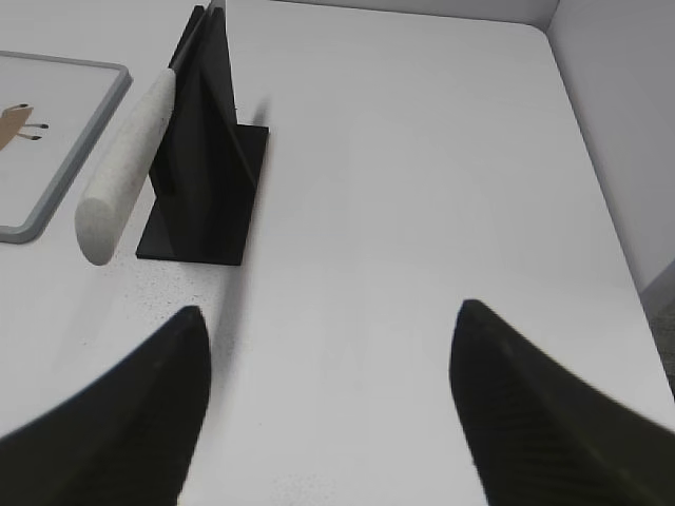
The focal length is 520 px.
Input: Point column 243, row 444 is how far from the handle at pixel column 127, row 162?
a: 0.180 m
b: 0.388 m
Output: a
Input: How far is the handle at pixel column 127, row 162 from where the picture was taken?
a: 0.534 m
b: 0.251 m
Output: b
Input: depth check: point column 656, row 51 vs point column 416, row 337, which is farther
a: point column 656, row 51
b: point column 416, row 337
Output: a
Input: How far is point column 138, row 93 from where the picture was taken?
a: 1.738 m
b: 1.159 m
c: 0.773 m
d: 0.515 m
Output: d
